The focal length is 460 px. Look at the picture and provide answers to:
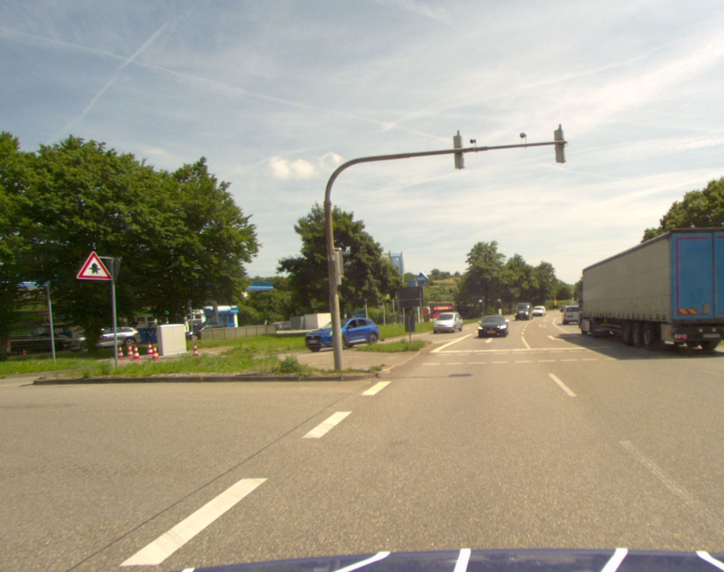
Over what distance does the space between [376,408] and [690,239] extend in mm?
10116

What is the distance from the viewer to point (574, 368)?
11.9m

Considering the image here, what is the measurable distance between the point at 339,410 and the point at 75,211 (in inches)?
887

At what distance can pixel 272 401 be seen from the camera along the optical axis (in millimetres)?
9634

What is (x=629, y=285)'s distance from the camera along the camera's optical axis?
16777 mm

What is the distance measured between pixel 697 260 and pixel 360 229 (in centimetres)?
3359

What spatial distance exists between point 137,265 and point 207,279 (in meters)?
4.06

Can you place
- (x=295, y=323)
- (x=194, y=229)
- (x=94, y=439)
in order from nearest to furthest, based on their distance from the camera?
(x=94, y=439), (x=194, y=229), (x=295, y=323)

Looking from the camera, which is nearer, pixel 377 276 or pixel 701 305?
pixel 701 305

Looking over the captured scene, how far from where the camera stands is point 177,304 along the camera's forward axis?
31588 millimetres

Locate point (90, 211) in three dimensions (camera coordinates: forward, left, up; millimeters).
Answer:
(26389, 12577, 3450)

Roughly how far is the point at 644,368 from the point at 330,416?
8806 mm

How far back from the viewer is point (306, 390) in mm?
10694

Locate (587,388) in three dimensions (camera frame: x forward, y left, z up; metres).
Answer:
(8.74, -4.71, -2.14)

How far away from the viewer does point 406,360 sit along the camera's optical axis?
16084 mm

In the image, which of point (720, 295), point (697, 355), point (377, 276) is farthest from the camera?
point (377, 276)

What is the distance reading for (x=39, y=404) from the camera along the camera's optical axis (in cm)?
1150

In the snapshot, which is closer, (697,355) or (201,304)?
(697,355)

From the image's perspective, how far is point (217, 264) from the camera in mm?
30186

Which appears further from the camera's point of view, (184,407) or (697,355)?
(697,355)

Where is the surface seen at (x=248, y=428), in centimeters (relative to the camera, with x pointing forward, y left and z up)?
(751, 162, -220)

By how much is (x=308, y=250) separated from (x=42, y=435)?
4077 centimetres

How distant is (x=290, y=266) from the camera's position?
4471 centimetres
